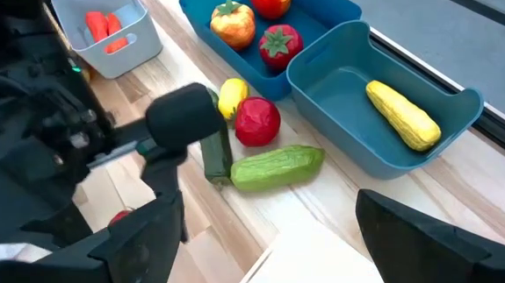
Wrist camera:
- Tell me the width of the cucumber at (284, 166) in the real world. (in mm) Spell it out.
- forty-five millimetres
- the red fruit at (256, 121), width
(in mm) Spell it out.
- sixty millimetres
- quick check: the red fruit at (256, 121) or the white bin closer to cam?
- the red fruit
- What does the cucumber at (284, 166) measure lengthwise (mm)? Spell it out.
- one hundred twenty-three millimetres
